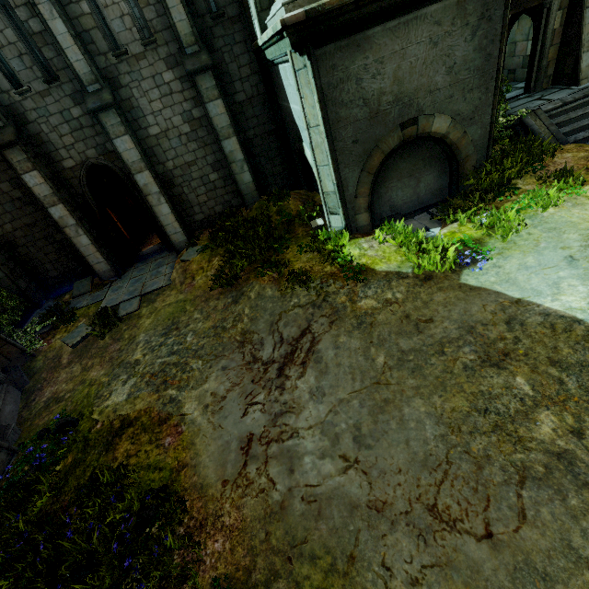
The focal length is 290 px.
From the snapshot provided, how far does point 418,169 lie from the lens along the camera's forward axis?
826cm

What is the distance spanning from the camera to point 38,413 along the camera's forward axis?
7668 millimetres

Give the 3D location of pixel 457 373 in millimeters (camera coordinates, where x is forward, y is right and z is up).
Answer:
(4914, 2726, -1313)

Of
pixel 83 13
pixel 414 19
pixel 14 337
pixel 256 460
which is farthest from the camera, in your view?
pixel 14 337

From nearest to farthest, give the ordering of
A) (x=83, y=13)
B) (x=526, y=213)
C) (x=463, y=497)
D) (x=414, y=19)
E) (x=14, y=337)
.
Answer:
(x=463, y=497) < (x=414, y=19) < (x=526, y=213) < (x=83, y=13) < (x=14, y=337)

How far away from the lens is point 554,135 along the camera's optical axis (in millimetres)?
8773

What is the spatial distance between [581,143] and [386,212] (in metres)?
6.23

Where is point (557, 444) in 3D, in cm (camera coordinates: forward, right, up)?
(382, 341, -195)

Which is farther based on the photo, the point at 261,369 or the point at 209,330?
the point at 209,330

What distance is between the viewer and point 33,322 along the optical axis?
1061cm

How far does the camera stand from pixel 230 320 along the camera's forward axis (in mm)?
7648

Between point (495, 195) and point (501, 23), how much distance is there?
3649mm

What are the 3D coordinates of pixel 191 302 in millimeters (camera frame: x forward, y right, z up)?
(9062, -3158, -241)

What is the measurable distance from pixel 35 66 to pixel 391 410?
13411 millimetres

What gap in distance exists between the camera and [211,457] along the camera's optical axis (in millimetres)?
5055

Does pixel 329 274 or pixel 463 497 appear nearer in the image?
pixel 463 497

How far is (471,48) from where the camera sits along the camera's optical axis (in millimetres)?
6562

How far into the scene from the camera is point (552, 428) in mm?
3967

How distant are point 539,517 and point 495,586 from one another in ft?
2.97

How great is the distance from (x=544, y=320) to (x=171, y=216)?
11256 millimetres

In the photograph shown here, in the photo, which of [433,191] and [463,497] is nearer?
[463,497]

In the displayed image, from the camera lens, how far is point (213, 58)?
959 centimetres

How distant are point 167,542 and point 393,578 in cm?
303
